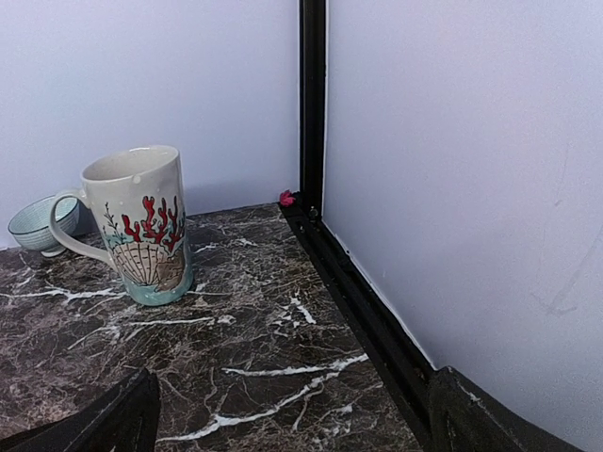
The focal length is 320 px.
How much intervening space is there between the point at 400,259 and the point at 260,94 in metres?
0.30

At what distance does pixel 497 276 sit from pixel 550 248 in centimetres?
5.1

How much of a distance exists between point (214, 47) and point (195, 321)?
1.137 feet

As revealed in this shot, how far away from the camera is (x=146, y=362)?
23.7cm

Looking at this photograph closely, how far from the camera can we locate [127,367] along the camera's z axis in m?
0.23

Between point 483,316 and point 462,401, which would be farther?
point 483,316

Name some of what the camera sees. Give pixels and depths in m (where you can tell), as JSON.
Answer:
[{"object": "upright cream mug", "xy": [141, 226], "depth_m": 0.246}, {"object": "small bluish bowl", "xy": [36, 224]}]

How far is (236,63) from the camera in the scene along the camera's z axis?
1.326ft

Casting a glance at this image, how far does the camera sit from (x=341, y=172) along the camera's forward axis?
43.4 centimetres

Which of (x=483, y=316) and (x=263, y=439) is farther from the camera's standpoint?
(x=483, y=316)

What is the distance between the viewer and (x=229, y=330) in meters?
0.27

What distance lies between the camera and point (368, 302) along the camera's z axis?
341mm

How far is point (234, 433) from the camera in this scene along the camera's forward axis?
0.19 metres

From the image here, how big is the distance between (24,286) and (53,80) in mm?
278

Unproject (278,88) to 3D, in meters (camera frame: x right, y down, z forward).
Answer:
(-0.021, -0.200, 0.441)

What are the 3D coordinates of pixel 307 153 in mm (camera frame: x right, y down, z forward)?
(22, -111, 480)

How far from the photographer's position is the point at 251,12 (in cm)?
37.3

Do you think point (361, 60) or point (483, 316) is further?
point (361, 60)
